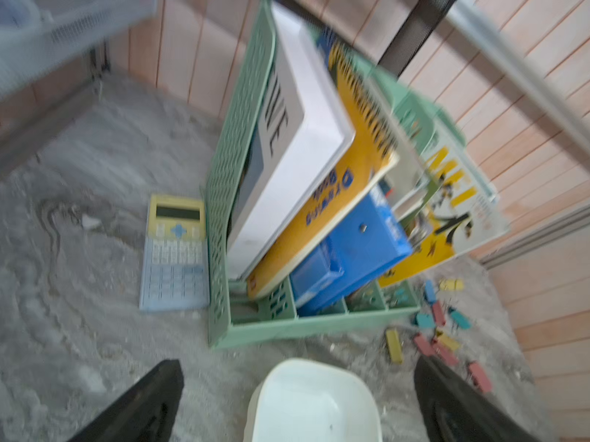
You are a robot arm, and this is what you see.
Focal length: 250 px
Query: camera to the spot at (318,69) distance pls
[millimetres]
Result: 232 millimetres
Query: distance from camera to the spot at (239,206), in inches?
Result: 10.9 inches
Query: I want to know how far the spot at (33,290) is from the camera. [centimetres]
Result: 26.7 centimetres
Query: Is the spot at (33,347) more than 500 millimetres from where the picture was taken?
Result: no
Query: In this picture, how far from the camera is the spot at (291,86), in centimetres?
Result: 19.6 centimetres
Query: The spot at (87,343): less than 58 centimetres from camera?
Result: yes
